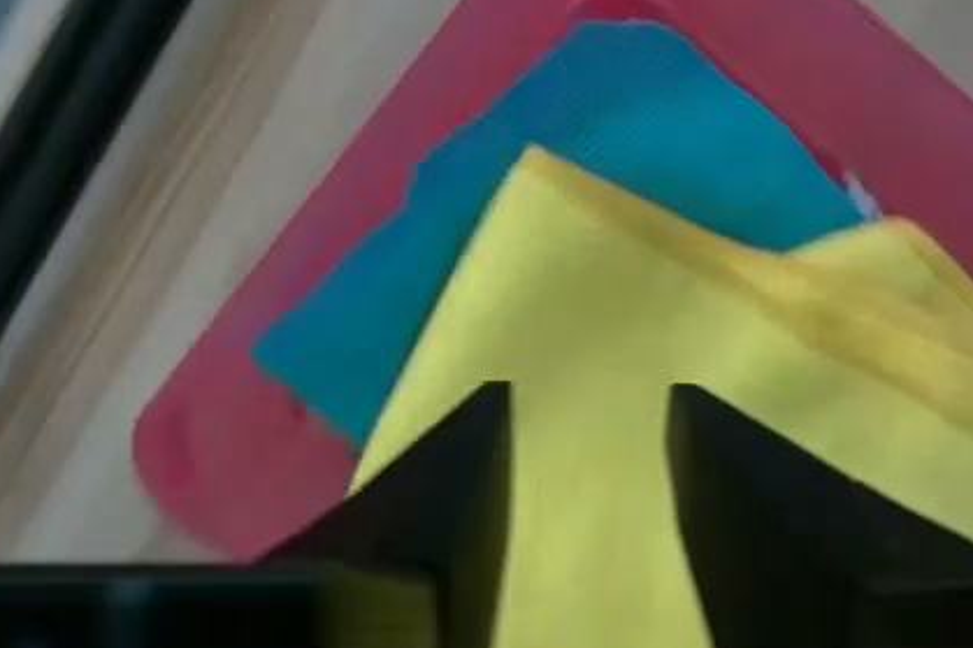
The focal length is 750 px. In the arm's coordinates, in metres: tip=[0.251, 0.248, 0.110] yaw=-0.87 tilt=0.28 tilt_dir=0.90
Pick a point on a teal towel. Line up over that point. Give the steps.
Teal towel: pixel (625, 101)
Where the gripper would land: (593, 337)
Offset right in the picture ≈ 0.009 m
Offset up in the picture ≈ 0.065 m
Picture right, in the arm's axes = (cos(yaw), sin(yaw)) = (cos(-0.87), sin(-0.87)) = (0.645, -0.764)
Picture up, in the arm's axes = (-sin(yaw), cos(yaw)) = (0.764, 0.645)
Move = offset right * picture right + offset up * picture up = 0.009 * (0.645, -0.764) + 0.065 * (0.764, 0.645) = (0.055, 0.035) m
New position = tip + move = (0.251, 0.248) + (0.055, 0.035) = (0.306, 0.283) m
Distance to move = sqrt(0.055^2 + 0.035^2) = 0.065 m
Lined up before the move (within 0.02 m)? 0.065 >= 0.02, so no
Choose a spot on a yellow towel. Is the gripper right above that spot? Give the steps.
Yellow towel: pixel (609, 305)
Where the gripper would land: (593, 337)
Offset right in the picture ≈ 0.004 m
Offset up in the picture ≈ 0.008 m
Picture right, in the arm's axes = (cos(yaw), sin(yaw)) = (cos(-0.87), sin(-0.87)) = (0.645, -0.764)
Picture up, in the arm's axes = (-sin(yaw), cos(yaw)) = (0.764, 0.645)
Move = offset right * picture right + offset up * picture up = 0.004 * (0.645, -0.764) + 0.008 * (0.764, 0.645) = (0.009, 0.002) m
New position = tip + move = (0.251, 0.248) + (0.009, 0.002) = (0.260, 0.250) m
Distance to move = sqrt(0.009^2 + 0.002^2) = 0.009 m
Lined up (within 0.02 m)? 0.009 < 0.02, so yes
